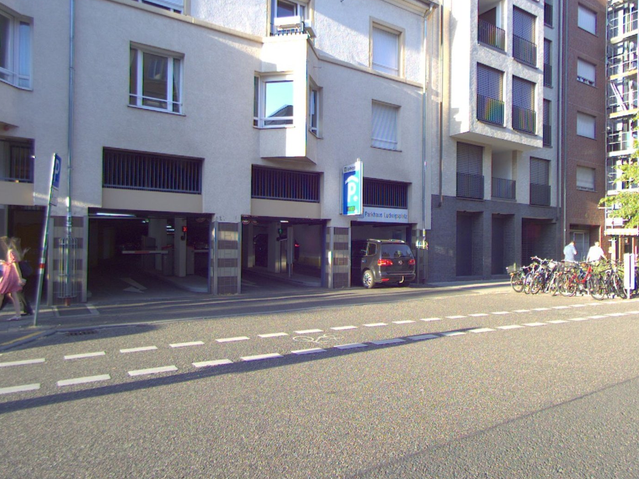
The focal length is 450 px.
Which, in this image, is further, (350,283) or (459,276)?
(459,276)

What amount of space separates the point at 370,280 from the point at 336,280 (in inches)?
45.6

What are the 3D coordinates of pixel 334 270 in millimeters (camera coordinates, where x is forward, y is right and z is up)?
(15384, 514, -1007)

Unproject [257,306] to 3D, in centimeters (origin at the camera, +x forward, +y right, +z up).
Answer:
(1098, -147, -154)

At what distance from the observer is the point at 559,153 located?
22.8m

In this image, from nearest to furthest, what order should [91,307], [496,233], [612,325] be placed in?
[612,325]
[91,307]
[496,233]

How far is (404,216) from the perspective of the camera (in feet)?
56.8

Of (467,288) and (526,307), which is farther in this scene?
(467,288)

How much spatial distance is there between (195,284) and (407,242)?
8202 mm

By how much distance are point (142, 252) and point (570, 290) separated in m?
17.1

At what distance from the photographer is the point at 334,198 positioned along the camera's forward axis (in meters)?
15.4

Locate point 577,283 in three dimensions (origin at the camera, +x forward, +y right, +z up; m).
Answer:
(13.82, 8.05, -1.32)

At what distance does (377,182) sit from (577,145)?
12.7 m

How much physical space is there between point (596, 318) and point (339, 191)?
8.67 metres

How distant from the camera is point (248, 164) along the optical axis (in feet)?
45.0

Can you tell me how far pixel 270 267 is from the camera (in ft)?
64.3

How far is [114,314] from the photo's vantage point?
9665mm

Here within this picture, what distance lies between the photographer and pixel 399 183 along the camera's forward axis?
18231mm

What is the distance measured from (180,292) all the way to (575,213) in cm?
2061

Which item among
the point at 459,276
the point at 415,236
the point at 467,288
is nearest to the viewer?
the point at 467,288

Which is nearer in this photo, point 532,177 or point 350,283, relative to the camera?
point 350,283

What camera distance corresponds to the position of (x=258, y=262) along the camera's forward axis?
22.6m

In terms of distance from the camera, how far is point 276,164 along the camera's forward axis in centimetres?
1443
